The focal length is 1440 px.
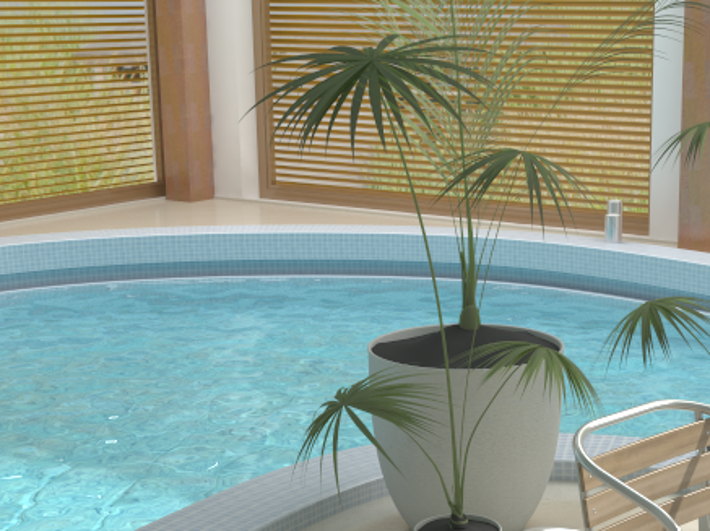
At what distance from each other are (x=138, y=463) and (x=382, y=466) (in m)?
2.06

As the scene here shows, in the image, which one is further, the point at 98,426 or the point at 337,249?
the point at 337,249

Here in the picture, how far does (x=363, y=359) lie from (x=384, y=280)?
2.37 meters

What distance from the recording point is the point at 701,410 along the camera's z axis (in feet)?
12.5

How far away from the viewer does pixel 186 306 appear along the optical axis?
9902 mm

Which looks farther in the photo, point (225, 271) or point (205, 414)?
point (225, 271)

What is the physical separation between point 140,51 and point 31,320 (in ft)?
28.7

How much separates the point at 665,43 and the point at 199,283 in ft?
12.4

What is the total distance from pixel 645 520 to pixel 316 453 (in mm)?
3146

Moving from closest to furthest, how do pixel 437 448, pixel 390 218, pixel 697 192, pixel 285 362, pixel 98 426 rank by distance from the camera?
1. pixel 437 448
2. pixel 98 426
3. pixel 285 362
4. pixel 697 192
5. pixel 390 218

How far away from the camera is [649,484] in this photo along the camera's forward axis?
365cm

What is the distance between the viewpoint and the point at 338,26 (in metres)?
12.7

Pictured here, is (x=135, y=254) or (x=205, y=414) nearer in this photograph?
(x=205, y=414)

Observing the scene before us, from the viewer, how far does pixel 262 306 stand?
9.85 m

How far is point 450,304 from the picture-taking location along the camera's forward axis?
9780 millimetres

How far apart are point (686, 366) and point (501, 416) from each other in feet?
12.2

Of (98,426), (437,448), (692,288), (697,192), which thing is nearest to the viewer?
(437,448)

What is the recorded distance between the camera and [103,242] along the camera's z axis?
1068 cm

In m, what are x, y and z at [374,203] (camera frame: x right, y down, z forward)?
(0.17, -0.52, 12.40)

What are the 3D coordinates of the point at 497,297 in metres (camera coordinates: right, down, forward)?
(0.99, 0.22, 9.96)

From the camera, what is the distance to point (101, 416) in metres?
7.34

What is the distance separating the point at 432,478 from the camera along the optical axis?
4627 millimetres

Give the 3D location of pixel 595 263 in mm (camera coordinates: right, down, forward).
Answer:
(1669, -15, 9939)
